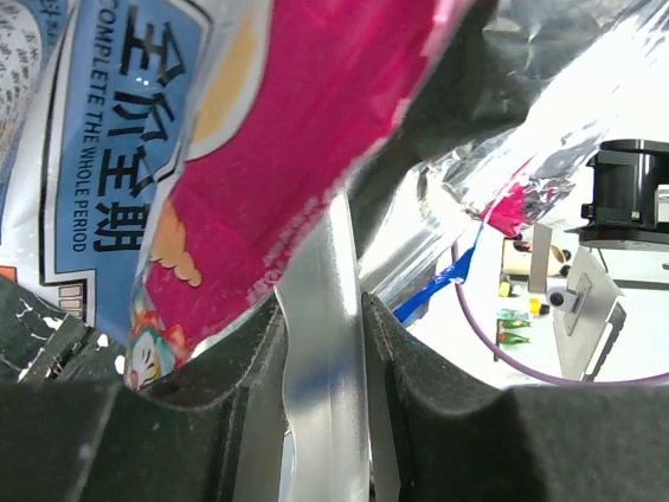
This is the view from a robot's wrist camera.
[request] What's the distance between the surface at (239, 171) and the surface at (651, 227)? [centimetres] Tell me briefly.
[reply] I'd say 42.0 cm.
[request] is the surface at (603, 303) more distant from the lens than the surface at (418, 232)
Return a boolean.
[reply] true
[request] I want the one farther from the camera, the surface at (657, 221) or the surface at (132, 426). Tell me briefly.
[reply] Probably the surface at (657, 221).
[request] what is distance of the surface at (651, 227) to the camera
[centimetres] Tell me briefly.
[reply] Around 39.4 cm.
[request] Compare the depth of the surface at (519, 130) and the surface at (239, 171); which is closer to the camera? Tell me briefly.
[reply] The surface at (239, 171), it seems.
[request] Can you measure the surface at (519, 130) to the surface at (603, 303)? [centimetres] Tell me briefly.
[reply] About 62.5 cm apart.
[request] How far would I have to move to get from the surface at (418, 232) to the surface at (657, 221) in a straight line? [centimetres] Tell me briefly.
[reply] Best guess: 33.7 cm.
